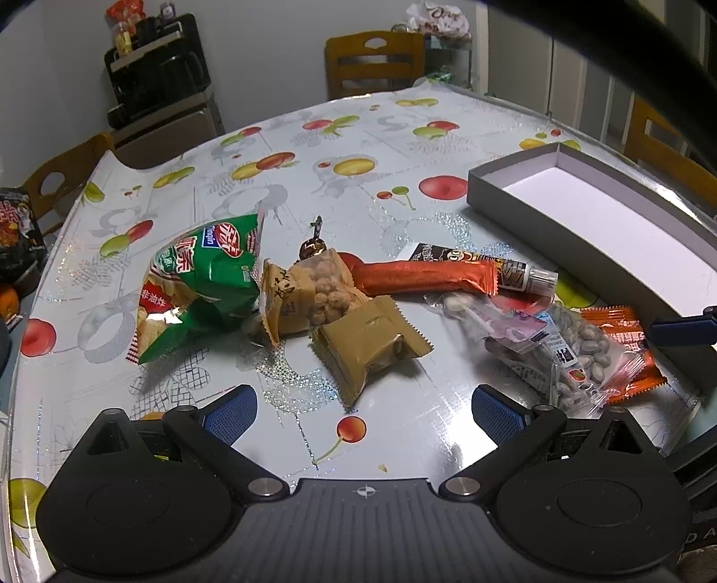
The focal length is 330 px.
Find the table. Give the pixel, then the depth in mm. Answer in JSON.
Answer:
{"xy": [313, 147], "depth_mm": 483}

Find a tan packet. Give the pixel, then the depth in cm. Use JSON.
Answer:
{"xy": [373, 345], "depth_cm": 19.9}

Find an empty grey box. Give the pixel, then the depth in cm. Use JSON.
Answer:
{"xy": [596, 211], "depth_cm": 31.1}

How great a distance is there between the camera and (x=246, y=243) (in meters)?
0.24

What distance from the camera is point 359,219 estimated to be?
33.5 cm

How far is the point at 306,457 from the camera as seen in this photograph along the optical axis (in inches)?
7.26

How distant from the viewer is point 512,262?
0.24 metres

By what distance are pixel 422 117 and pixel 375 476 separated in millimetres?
587

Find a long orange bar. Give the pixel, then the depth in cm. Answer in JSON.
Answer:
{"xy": [425, 278], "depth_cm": 24.5}

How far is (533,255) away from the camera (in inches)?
10.85

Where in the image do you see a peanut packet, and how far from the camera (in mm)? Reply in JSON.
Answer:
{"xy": [313, 286], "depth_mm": 226}

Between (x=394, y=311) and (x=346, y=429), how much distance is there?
0.274ft

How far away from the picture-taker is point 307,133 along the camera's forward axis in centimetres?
53.7

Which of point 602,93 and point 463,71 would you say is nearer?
point 463,71

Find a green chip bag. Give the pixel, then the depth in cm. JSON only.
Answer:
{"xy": [197, 286], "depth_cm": 20.9}

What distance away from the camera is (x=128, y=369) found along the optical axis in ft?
0.78

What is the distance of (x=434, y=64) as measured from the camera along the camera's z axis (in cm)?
123.4

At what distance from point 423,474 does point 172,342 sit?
7.67 inches

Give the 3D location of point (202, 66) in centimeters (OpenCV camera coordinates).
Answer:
(-64.5, -94.7, 94.3)

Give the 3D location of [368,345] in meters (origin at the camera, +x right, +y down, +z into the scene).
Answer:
(0.000, 0.022, 0.200)

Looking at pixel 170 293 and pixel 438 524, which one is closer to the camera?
pixel 438 524

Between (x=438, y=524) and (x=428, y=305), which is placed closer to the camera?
(x=438, y=524)

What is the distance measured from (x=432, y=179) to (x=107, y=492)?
0.40 m
